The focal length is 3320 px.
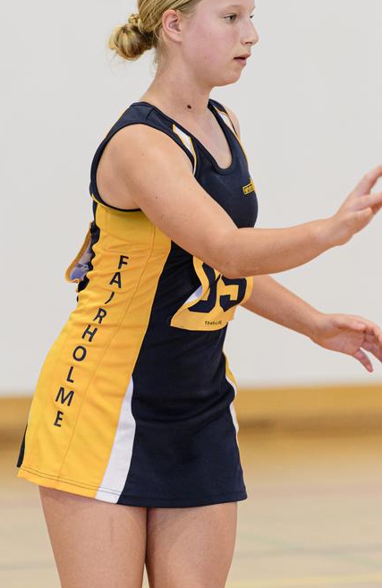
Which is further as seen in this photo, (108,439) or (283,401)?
(283,401)

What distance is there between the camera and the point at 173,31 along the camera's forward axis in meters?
6.07

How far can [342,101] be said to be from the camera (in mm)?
17390

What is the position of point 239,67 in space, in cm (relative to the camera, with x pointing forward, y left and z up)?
(605, -9, 41)

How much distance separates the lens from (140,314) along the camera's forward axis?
6.00m

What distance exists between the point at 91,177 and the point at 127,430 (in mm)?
469

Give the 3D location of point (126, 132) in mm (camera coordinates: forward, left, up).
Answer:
(5839, 113, 285)

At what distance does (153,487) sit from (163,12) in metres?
0.87

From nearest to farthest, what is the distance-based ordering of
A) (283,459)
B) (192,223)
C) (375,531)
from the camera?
1. (192,223)
2. (375,531)
3. (283,459)

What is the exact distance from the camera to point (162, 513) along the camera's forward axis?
6.01 meters

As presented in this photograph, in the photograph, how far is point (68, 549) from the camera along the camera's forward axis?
5.92m

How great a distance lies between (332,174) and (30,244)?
1966 mm

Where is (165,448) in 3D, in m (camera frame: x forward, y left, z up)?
(6.04, 0.05, -0.28)

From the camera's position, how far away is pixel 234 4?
6023mm

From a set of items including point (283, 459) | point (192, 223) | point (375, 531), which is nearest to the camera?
point (192, 223)

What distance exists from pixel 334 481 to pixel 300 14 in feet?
12.0

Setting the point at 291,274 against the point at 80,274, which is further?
the point at 291,274

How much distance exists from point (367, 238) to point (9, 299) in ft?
8.02

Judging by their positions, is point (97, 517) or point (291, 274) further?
point (291, 274)

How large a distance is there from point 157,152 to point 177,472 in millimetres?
643

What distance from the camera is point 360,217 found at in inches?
199

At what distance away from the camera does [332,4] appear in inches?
681

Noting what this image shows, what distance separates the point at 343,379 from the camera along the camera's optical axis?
57.2ft
